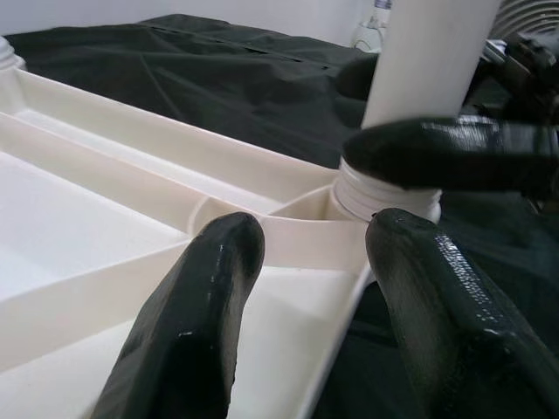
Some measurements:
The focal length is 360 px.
Compare the depth of pixel column 155, row 87 and pixel column 307, row 307. Which is farther?
Pixel column 155, row 87.
How much is the distance from pixel column 535, row 96 to pixel column 499, row 295 (mm)?
131 millimetres.
Now find how far pixel column 329, row 15 is from pixel column 514, row 257. I need it in mm.
822 millimetres.
What is the distance between pixel column 492, row 256 and pixel column 307, row 307, measured point to point (mm)?
127 millimetres.
Estimate the camera's range to pixel column 514, row 257. I need it in mm.
212 millimetres.
